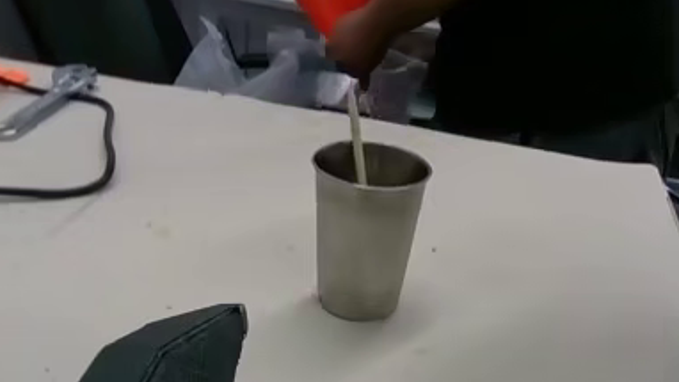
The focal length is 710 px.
Quick check: width of the cup @ (367, 224)?
2.0 inches, roughly.
please estimate depth for the cup @ (367, 224)
Roughly 14.6 inches.
